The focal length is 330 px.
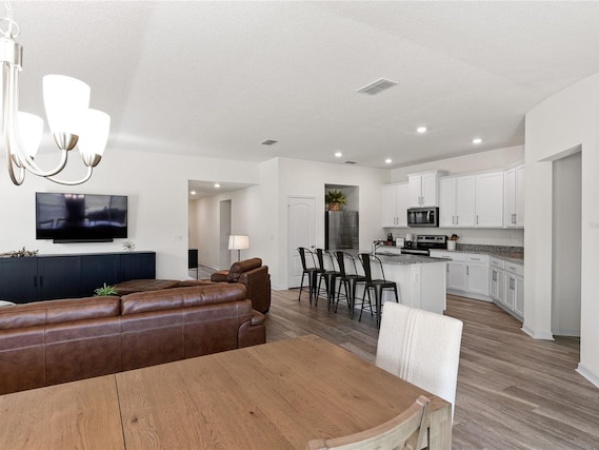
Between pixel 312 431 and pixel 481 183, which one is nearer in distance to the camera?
pixel 312 431

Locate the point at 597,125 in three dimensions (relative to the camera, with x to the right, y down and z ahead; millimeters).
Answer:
(2634, -877, 3039)

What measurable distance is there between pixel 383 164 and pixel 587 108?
4765mm

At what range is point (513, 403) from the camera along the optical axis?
8.44 ft

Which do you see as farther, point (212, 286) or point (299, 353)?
point (212, 286)

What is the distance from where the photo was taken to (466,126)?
4.87 meters

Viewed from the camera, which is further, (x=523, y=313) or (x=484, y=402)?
(x=523, y=313)

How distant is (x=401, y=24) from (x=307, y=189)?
16.5 feet

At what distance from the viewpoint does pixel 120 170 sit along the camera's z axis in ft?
19.8

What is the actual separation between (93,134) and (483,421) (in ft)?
10.1

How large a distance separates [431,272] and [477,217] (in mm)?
2274

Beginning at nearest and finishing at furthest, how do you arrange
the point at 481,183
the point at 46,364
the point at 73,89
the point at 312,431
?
the point at 312,431 → the point at 73,89 → the point at 46,364 → the point at 481,183

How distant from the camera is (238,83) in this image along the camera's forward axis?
327 centimetres

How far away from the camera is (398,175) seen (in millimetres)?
8393

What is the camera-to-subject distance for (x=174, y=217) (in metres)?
6.56

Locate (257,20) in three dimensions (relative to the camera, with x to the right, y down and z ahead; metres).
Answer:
(-0.29, -1.38, 2.24)

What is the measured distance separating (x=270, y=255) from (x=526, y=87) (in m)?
5.11

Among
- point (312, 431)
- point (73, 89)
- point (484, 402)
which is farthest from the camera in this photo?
point (484, 402)

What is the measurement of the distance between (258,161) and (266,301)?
135 inches

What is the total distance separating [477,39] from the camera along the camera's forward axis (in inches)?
99.2

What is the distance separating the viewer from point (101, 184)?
5857 millimetres

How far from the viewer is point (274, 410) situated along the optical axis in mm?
1095

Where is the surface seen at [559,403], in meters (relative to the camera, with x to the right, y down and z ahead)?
(1.97, 1.35, 2.59)
